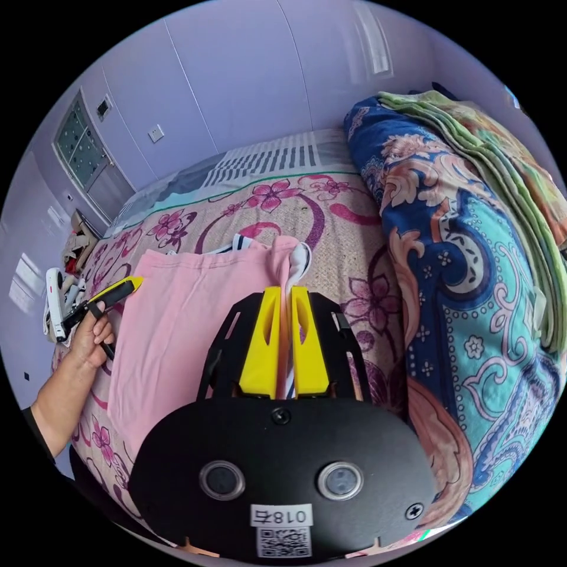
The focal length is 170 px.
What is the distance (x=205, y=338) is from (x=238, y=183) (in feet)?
1.404

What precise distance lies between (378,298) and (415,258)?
6.0cm

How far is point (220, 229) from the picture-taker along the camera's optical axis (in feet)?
0.986

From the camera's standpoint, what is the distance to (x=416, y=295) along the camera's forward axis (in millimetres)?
123

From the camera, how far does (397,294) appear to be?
166mm

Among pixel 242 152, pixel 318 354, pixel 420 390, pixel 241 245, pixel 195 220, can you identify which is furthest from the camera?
pixel 242 152

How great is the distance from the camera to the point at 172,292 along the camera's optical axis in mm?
236

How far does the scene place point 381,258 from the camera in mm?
188

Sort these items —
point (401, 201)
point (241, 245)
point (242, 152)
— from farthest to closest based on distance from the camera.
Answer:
point (242, 152) > point (241, 245) > point (401, 201)

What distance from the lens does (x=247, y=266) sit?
22.6 centimetres

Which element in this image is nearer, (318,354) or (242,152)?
(318,354)

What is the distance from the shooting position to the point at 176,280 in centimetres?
24.7

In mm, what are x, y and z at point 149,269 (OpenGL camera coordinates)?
(-279, 41, -272)

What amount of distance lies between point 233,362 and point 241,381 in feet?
0.033

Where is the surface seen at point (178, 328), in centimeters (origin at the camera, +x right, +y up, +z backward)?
(-15.3, -5.6, -20.5)

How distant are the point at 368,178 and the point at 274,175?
9.80 inches

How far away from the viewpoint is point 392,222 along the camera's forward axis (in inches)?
6.22

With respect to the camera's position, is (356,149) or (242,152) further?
(242,152)

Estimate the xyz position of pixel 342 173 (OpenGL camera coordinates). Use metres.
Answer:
(0.132, 0.266, -0.317)

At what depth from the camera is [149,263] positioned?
0.904ft

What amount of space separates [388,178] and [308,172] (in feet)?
0.791

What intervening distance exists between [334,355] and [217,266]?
22.3 cm

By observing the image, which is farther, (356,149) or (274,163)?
(274,163)
